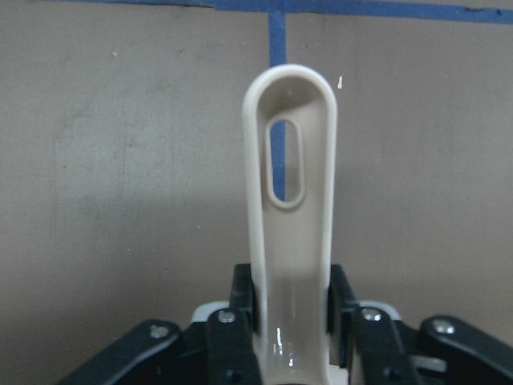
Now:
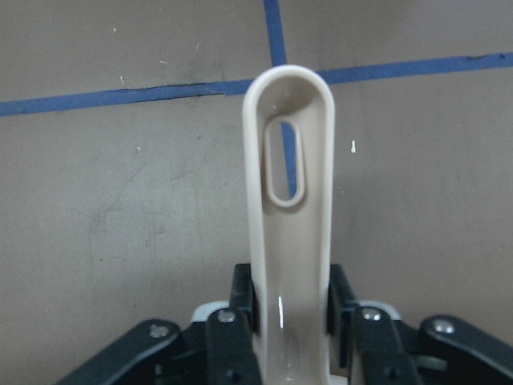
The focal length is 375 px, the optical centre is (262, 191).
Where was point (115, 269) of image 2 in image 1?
[80, 177]
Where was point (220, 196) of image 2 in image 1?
[197, 116]
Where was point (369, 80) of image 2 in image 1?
[365, 16]
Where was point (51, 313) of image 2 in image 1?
[7, 216]
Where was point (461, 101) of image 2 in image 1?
[452, 51]
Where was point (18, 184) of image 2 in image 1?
out of view
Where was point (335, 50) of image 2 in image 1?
out of view
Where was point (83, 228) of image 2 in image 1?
[48, 132]
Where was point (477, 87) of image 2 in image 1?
[469, 39]
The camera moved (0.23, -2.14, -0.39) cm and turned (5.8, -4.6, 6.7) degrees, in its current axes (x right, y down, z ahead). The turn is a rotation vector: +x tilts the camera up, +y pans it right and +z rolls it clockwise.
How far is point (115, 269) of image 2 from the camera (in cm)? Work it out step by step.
Same point in image 1: (80, 177)
Lens distortion: small
Corrected for the turn = (80, 177) rotated by (-5.8, 4.6, -6.7) degrees = (117, 234)
Shift in y = 234 - 269 = -35 px
Pixels from centre = 234 - 191 = 43 px
Depth = (focal length * move down - pixels from centre * move ahead) / shift = (375 * (-2.14) - 43 * (-0.39)) / (-35) = (-802.5 - (-16.77)) / (-35) = -785.73 / (-35) = 22.4 cm
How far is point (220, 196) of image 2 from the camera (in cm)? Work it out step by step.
Same point in image 1: (197, 116)
Lens distortion: small
Corrected for the turn = (197, 116) rotated by (-5.8, 4.6, -6.7) degrees = (222, 161)
Shift in y = 161 - 196 = -35 px
Pixels from centre = 161 - 191 = -30 px
Depth = (focal length * move down - pixels from centre * move ahead) / shift = (375 * (-2.14) - (-30) * (-0.39)) / (-35) = (-802.5 - 11.7) / (-35) = -814.2 / (-35) = 23.3 cm
